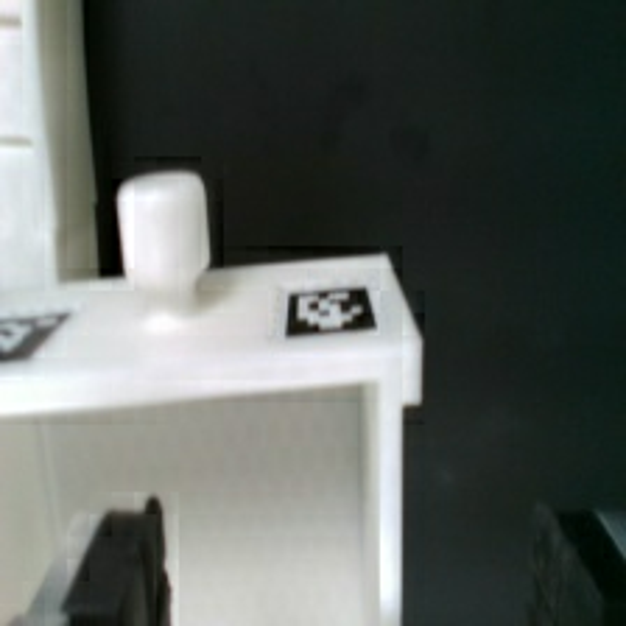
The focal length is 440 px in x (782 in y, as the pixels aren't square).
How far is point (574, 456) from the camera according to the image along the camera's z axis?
0.19 m

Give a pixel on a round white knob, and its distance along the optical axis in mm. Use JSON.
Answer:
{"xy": [163, 241], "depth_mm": 98}

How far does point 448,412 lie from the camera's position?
0.608 ft

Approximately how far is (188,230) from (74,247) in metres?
0.08

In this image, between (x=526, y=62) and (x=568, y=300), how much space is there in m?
0.06

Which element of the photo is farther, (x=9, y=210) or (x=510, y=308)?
(x=510, y=308)

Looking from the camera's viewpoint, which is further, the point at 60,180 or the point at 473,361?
the point at 473,361

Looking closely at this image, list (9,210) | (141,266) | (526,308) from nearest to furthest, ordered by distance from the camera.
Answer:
(141,266) < (9,210) < (526,308)

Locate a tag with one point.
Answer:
[333, 311]

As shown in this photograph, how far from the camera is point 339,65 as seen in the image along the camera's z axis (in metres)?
0.16

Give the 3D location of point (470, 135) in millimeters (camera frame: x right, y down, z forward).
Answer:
(57, -36, 166)

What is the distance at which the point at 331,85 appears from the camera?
0.16 metres

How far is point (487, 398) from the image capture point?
0.18m

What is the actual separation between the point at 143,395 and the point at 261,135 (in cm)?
9.0

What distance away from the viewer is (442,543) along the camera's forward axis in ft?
0.64

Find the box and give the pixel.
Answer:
[224,448]

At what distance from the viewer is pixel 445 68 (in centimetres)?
16.2

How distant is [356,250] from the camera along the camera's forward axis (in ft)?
0.57

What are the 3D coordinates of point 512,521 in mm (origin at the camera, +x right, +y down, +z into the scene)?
(86, 53, 194)

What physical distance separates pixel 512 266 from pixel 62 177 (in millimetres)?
166
